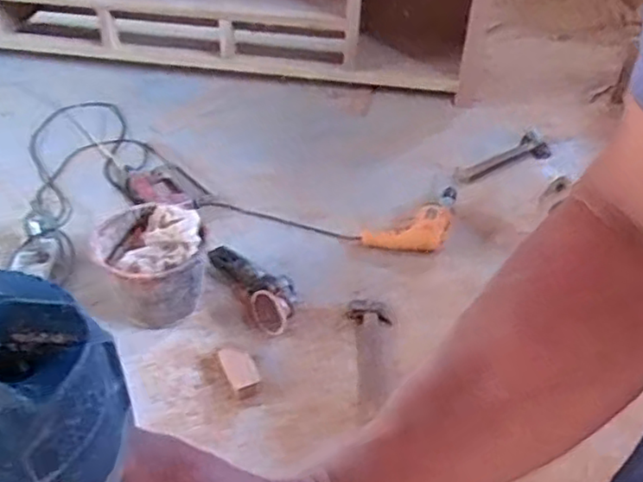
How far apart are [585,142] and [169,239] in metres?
1.35

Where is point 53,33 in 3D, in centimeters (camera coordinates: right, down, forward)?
(-84.2, -65.3, 211.0)

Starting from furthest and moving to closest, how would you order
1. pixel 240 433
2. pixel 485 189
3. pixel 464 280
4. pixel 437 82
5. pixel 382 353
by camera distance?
pixel 437 82 > pixel 485 189 > pixel 464 280 > pixel 382 353 > pixel 240 433

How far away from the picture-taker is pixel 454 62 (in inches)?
85.71

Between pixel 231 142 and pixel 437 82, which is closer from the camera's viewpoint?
pixel 231 142

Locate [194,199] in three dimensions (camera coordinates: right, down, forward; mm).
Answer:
(-311, -103, 1649)

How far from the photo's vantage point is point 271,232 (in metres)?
1.63

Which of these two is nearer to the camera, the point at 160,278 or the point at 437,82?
the point at 160,278

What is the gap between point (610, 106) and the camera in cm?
218.3

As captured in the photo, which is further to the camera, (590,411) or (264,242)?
(264,242)

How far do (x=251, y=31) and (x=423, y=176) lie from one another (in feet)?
2.30

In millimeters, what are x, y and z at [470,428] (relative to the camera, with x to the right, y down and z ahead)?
(67, 85, 302)

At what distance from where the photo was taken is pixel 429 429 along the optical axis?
0.30 meters

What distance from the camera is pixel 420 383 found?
319 mm

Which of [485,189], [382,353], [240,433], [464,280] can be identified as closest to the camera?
[240,433]

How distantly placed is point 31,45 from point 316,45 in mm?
873

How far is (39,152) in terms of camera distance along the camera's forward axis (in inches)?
71.03

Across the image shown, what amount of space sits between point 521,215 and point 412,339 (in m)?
0.52

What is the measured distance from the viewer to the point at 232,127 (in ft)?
6.11

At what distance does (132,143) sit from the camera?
1.79 m

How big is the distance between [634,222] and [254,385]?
3.407ft

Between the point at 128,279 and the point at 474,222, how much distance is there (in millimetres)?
851

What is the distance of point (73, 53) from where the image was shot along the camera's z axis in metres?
2.06
